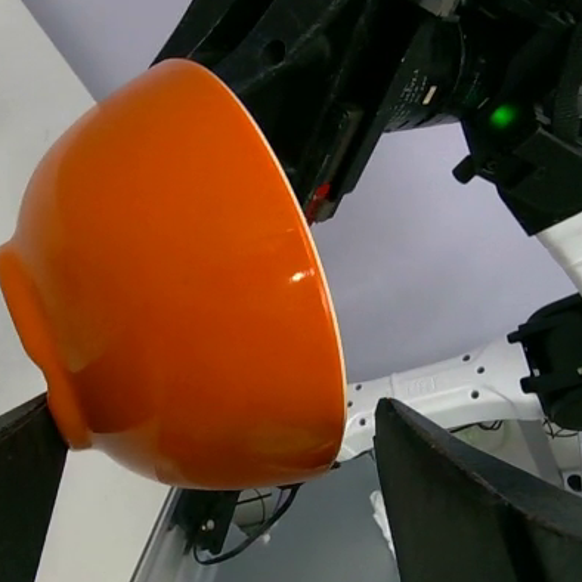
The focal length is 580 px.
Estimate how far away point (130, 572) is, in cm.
50.8
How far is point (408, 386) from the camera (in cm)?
52.2
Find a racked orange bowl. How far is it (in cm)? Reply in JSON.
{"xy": [160, 269], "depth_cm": 10.8}
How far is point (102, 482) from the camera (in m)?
0.52
